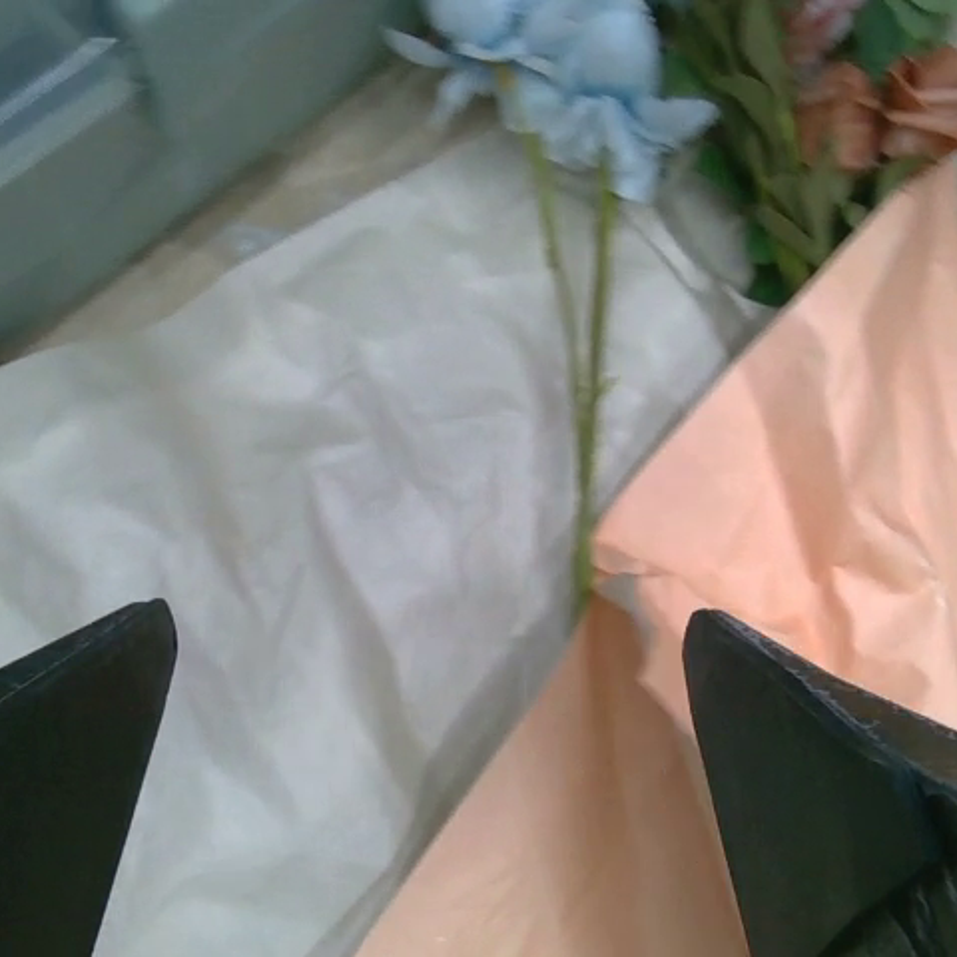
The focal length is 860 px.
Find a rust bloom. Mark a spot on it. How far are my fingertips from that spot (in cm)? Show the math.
Where the fingertips would meet: pixel (427, 624), depth ≈ 14.8 cm
Rust bloom: pixel (942, 108), depth ≈ 31.0 cm
Forward = object depth - fingertip depth = 31.0 - 14.8 = 16.2 cm
Right of the fingertips ≈ 17.9 cm
Down from the fingertips ≈ -16.0 cm
Total distance = √(forward² + right² + down²) = √(16.2² + 17.9² + (-16.0)²) = 29.0 cm
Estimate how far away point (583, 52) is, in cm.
30.1
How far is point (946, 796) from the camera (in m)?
0.072
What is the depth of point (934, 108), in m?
0.310
